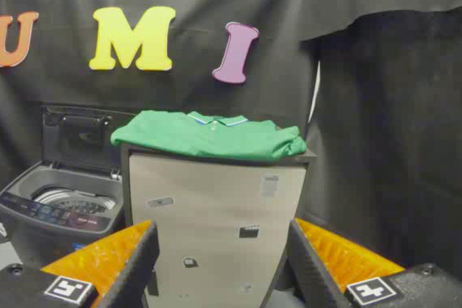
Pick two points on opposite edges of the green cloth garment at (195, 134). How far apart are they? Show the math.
Actual span ≈ 38.3 cm
Endpoints: (120, 128), (305, 144)
Span in the image = √((305 - 120)² + (144 - 128)²) = 186 px
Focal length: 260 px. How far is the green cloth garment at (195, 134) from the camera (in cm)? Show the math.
Distance = focal length × actual span / span in the image = 260 × 38.3 / 186 = 53.5 cm
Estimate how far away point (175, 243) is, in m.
0.541
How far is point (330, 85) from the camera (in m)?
0.981
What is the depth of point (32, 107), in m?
0.978
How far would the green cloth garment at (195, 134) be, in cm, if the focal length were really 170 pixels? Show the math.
Distance = focal length × actual span / span in the image = 170 × 38.3 / 186 = 35.0 cm
